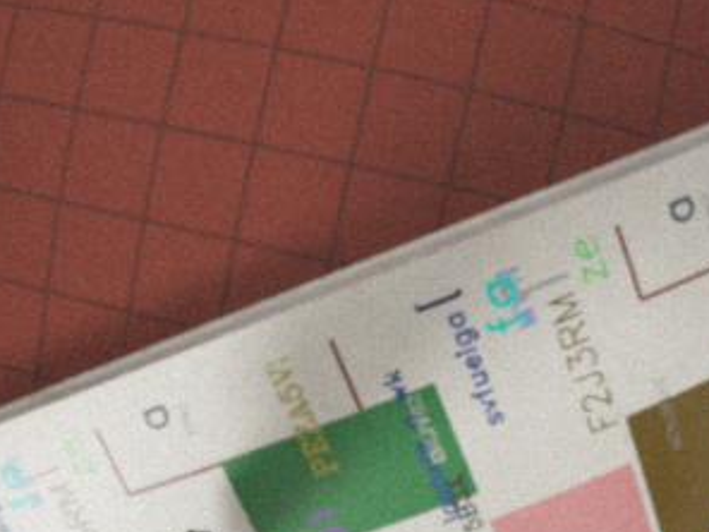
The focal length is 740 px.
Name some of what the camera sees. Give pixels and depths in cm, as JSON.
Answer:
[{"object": "book", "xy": [532, 463], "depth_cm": 13.1}]

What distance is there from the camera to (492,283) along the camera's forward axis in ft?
0.416

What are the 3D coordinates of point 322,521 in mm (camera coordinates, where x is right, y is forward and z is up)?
(-6, 135, -48)

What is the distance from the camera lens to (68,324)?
0.159m

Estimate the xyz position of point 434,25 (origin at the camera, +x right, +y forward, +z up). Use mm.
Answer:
(16, 147, 50)

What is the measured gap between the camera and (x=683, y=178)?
0.123 m

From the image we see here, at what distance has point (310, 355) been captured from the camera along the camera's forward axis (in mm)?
130

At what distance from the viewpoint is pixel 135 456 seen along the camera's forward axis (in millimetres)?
134

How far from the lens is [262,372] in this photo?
5.14 inches

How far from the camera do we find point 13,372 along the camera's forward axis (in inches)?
6.35

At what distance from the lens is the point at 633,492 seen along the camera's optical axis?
132 mm
